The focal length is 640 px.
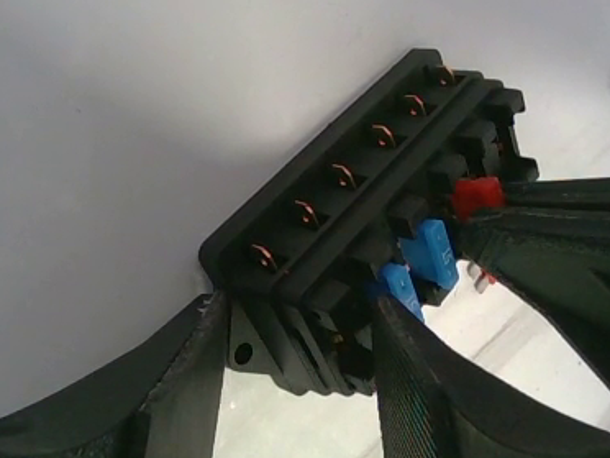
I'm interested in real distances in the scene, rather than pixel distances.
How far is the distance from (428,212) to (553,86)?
0.13 metres

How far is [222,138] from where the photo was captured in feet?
0.48

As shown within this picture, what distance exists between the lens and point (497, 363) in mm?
266

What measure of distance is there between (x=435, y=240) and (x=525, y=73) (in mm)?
117

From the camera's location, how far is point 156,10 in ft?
0.43

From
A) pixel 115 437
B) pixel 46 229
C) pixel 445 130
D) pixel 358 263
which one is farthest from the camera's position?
pixel 445 130

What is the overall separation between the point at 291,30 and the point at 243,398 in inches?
3.70

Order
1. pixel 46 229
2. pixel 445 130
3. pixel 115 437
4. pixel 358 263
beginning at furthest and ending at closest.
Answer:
pixel 445 130
pixel 358 263
pixel 46 229
pixel 115 437

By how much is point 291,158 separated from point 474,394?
91 millimetres

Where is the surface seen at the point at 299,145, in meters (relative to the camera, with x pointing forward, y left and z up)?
(0.165, 0.002, 0.021)

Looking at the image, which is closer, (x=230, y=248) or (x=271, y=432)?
(x=230, y=248)

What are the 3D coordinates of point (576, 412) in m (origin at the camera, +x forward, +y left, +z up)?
(0.340, -0.144, -0.097)

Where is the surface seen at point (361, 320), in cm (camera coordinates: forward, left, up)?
(14.6, -1.3, -2.1)

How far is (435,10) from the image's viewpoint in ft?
0.63

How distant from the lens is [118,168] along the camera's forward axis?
0.13 m

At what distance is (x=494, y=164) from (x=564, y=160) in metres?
0.11

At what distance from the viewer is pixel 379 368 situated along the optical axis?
0.433ft

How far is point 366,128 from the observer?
0.17 metres

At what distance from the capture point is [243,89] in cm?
14.9

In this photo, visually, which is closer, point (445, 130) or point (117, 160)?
point (117, 160)

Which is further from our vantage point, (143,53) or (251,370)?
(251,370)

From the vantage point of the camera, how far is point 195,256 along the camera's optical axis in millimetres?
149

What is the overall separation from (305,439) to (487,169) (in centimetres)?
9.3
